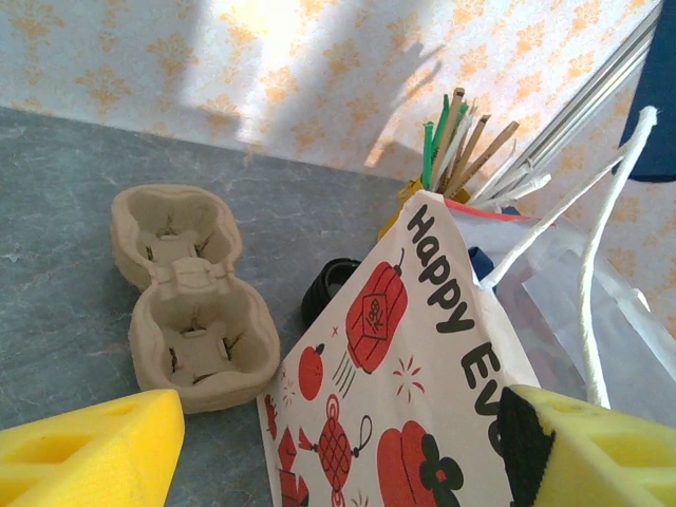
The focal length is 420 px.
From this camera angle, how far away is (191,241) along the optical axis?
0.415 meters

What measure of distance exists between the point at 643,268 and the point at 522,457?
782mm

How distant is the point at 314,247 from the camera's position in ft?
1.770

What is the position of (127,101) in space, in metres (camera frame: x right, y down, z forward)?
(-0.265, -0.196, 0.531)

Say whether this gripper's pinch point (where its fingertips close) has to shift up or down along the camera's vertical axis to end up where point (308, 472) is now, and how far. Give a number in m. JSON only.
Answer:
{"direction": "down", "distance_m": 0.104}

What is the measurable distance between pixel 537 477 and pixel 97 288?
389 mm

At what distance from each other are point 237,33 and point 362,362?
45.7 cm

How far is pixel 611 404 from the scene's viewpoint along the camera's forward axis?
0.228 m

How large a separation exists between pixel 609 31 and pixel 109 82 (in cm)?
77.3

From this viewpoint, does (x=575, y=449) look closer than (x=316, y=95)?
Yes

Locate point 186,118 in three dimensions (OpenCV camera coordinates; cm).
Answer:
(-20.3, -18.8, 57.3)

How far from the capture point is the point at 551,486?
70 mm

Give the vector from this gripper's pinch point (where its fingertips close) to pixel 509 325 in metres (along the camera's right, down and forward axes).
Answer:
(0.066, -0.008, 0.063)

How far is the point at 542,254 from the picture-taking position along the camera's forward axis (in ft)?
0.872

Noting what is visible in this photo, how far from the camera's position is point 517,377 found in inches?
5.70

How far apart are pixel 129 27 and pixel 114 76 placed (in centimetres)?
6.4

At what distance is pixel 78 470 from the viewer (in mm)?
61

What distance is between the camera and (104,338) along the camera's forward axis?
348 millimetres

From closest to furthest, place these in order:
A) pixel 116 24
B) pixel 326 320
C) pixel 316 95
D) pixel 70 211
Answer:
pixel 326 320 < pixel 70 211 < pixel 116 24 < pixel 316 95

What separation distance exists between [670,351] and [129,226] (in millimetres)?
378

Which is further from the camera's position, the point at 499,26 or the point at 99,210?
the point at 499,26

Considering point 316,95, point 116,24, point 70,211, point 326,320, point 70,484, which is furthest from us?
point 316,95

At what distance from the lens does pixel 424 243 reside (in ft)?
0.654

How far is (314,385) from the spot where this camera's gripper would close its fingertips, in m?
0.188

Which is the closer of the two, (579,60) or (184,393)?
(184,393)

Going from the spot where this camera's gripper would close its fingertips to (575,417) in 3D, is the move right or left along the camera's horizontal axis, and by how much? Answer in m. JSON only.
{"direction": "right", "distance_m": 0.042}

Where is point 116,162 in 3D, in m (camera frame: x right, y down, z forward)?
(-0.254, -0.109, 0.485)
